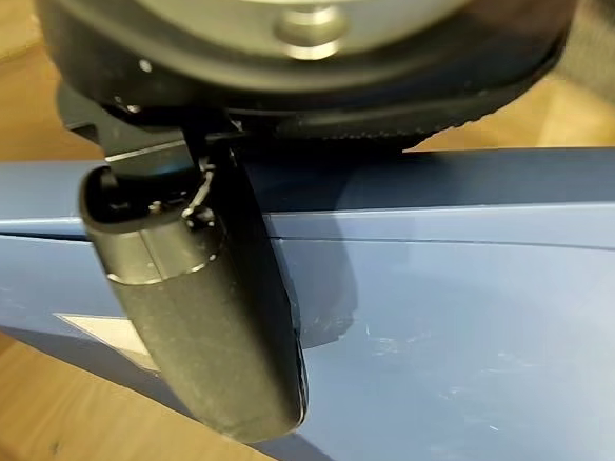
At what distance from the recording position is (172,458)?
354 mm

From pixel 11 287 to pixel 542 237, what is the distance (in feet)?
0.607

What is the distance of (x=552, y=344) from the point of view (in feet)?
0.323

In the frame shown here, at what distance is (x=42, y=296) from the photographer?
123mm

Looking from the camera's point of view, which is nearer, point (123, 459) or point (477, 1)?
point (477, 1)

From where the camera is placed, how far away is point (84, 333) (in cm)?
14.4

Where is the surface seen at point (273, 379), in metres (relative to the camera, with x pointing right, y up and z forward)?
(-0.008, -0.036, 0.076)

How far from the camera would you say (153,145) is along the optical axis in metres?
0.062

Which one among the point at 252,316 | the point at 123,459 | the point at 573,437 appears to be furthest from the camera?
the point at 123,459

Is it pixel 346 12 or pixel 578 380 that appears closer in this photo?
pixel 346 12

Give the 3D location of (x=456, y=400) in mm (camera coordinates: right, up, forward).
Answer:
(58, -66, 124)

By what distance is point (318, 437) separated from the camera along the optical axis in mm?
159

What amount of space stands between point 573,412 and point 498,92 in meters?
0.125

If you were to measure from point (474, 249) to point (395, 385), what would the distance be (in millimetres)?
68

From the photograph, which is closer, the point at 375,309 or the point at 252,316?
the point at 252,316

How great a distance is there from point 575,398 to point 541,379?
1.4 centimetres

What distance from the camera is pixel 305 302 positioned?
0.093 m

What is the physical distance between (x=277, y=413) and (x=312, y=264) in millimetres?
40

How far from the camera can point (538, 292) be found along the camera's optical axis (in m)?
0.090

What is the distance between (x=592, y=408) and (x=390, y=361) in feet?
0.234

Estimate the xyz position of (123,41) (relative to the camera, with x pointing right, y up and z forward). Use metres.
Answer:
(-0.026, 0.027, 0.046)

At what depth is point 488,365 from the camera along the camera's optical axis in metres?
0.109

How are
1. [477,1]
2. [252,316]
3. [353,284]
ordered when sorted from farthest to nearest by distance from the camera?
[353,284] > [252,316] > [477,1]
